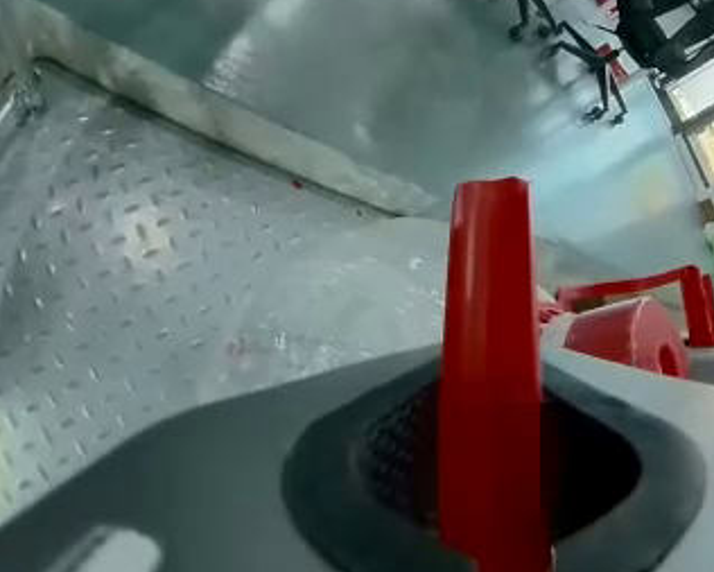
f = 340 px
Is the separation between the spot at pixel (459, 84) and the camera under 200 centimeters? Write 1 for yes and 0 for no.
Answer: 1
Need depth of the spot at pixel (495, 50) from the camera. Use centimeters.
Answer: around 87 centimeters
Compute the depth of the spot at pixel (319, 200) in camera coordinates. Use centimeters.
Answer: around 64 centimeters
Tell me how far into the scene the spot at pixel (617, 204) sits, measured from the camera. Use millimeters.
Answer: around 1012 millimeters
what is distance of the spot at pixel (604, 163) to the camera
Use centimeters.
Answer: around 105 centimeters
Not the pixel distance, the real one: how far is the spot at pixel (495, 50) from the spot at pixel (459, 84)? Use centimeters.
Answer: around 34 centimeters
